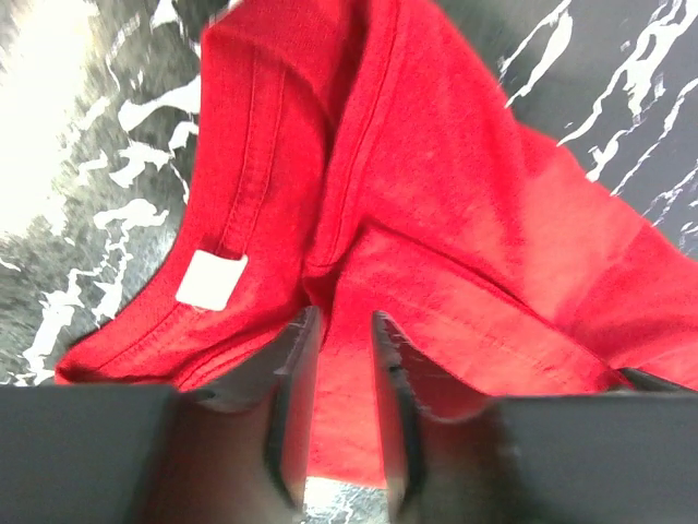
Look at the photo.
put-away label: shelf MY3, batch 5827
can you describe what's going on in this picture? a crumpled piece of red fabric, which looks like clothing, is lying on a dark surface with white marble-like veins. it has a small white tag near one edge. two dark gripper fingers reach in from the bottom, over the fabric.
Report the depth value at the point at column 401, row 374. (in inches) 3.5 inches
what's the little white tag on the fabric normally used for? a tag like that usually shows things like the brand, size or washing instructions.
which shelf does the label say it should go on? shelf MY3
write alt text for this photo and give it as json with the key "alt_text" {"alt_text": "crumpled red fabric with a small white tag on a black and white marbled surface, with dark gripper fingers in front"}
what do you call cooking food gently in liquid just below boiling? simmering
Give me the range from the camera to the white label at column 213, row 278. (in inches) 6.7 inches
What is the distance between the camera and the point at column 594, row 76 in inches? 7.5 inches
